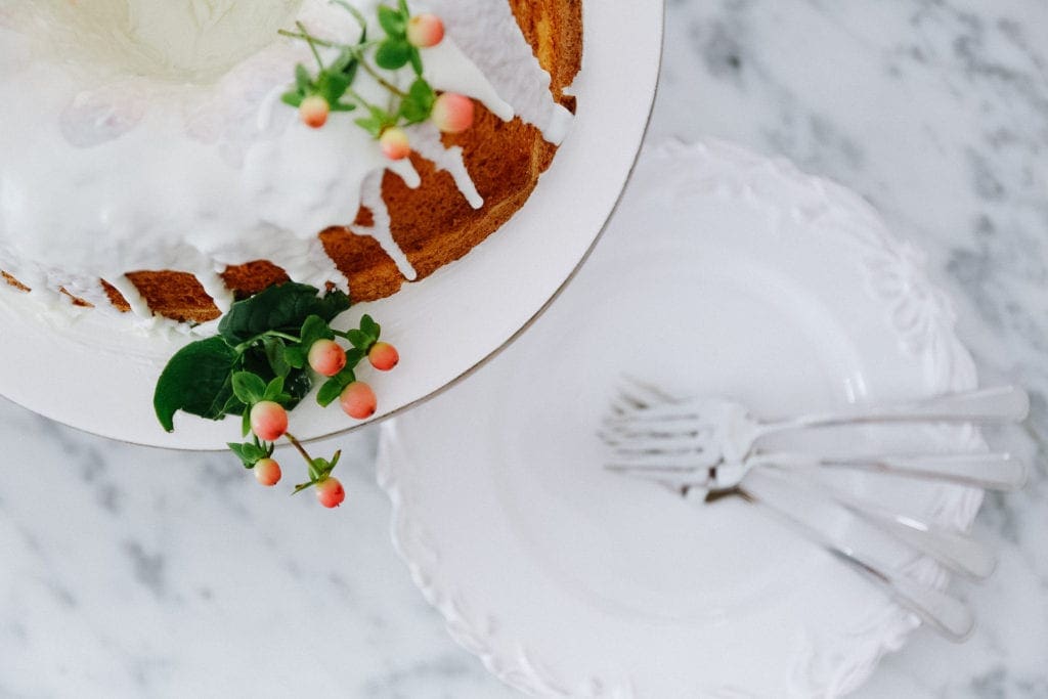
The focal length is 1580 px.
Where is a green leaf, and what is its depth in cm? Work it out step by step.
Position in the image: (278, 311)
Endpoints: (218, 325), (347, 296)
Apparent size = √((347 − 218)² + (325 − 296)²) = 132 px
True size ≈ 4.5 cm
Depth = focal length × true size / apparent size = 1580 × 4.5 / 132 = 53.9 cm
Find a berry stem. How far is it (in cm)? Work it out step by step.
Position in the image: (346, 48)
Endpoints: (279, 30), (406, 93)
Apparent size = √((406 − 279)² + (93 − 30)²) = 142 px
True size ≈ 4.3 cm
Depth = focal length × true size / apparent size = 1580 × 4.3 / 142 = 47.8 cm
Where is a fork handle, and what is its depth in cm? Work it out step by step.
Position in the image: (920, 467)
Endpoints: (752, 457), (1024, 473)
Apparent size = √((1024 − 752)² + (473 − 457)²) = 272 px
True size ≈ 11.5 cm
Depth = focal length × true size / apparent size = 1580 × 11.5 / 272 = 66.8 cm
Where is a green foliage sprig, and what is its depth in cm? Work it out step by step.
Position in the image: (264, 365)
Endpoints: (162, 423), (368, 315)
Apparent size = √((368 − 162)² + (423 − 315)²) = 233 px
True size ≈ 8.1 cm
Depth = focal length × true size / apparent size = 1580 × 8.1 / 233 = 54.9 cm
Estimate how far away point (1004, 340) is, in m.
0.713
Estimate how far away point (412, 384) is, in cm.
56.6
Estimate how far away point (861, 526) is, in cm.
67.9
